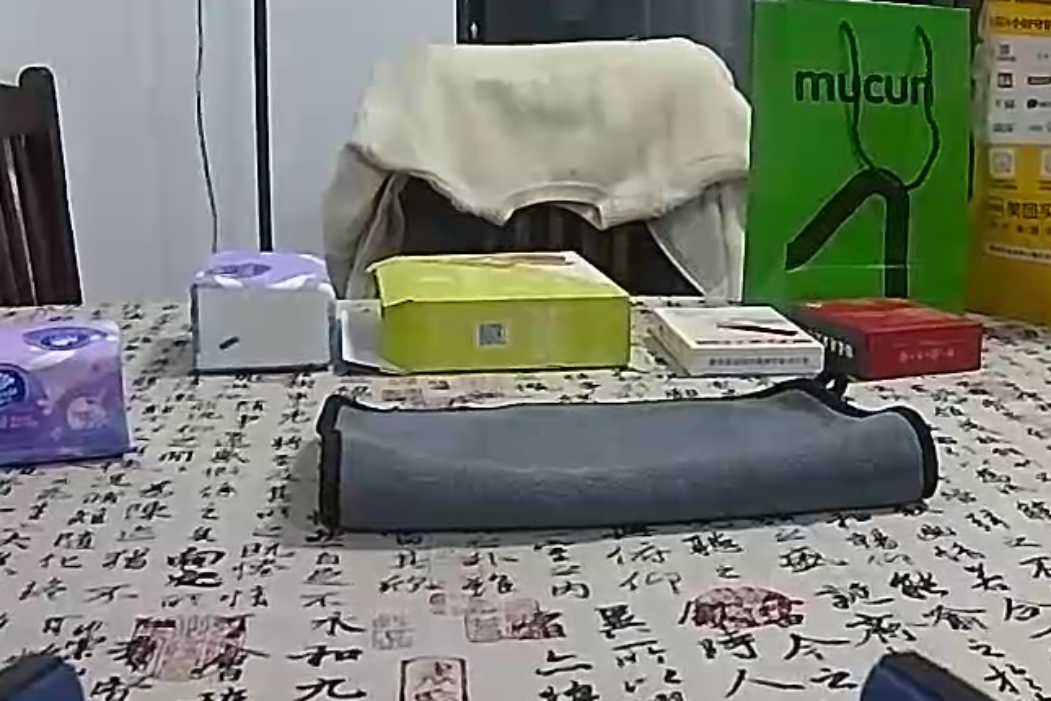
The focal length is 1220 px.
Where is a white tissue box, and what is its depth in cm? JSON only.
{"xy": [259, 310], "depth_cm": 84.3}
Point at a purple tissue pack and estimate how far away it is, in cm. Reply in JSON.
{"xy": [7, 396], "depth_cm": 62.8}
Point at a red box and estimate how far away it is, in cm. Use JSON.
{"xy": [892, 339], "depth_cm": 82.5}
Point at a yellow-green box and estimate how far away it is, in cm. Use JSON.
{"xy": [504, 310], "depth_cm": 84.6}
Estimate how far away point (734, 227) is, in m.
1.848
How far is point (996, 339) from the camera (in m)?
0.935
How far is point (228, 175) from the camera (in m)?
2.201
